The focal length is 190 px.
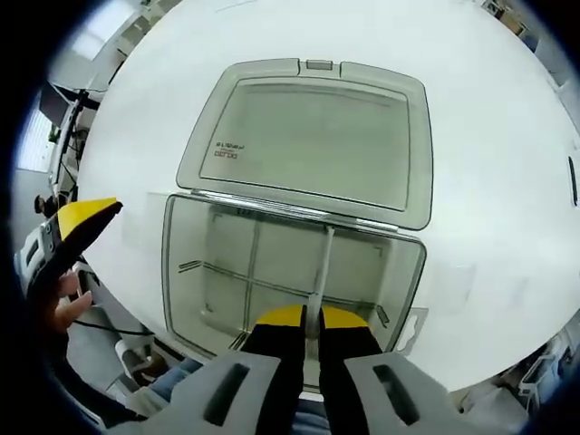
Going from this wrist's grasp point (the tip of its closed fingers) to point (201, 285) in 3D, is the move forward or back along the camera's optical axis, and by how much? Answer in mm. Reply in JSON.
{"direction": "forward", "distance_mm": 24}

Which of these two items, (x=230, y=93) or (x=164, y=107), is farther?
(x=164, y=107)

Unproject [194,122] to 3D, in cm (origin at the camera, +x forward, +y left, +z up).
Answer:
(15.5, 11.5, 10.1)

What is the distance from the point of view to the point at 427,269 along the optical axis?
0.128m

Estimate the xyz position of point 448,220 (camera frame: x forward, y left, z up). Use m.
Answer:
(0.125, -0.118, 0.000)

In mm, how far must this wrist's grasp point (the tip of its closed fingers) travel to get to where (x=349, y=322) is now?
43

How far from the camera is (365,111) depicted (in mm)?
124

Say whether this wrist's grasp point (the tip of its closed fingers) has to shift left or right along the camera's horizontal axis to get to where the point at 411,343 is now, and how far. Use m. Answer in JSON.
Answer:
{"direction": "right", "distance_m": 0.057}

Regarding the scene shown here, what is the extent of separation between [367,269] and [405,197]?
0.059m

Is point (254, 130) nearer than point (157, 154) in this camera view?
Yes

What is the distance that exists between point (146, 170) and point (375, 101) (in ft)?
0.829

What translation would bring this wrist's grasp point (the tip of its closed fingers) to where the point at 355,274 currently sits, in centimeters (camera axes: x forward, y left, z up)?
(0.7, -2.6, 1.5)

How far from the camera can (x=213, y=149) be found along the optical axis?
0.403 ft

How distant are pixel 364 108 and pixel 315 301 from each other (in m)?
0.143

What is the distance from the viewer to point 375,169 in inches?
4.77

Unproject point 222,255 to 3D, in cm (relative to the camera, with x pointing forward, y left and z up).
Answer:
(14.9, 7.0, -2.9)

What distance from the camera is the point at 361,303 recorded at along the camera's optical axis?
0.439 feet

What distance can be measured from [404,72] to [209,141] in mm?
193

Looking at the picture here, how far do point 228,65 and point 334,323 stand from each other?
0.853 feet

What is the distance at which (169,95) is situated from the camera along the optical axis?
0.537 ft

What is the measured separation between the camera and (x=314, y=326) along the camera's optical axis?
3.77 inches

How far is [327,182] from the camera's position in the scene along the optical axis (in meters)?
0.127

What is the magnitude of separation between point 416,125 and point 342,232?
96 millimetres

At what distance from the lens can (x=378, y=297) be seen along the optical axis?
132mm

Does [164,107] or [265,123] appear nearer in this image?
[265,123]
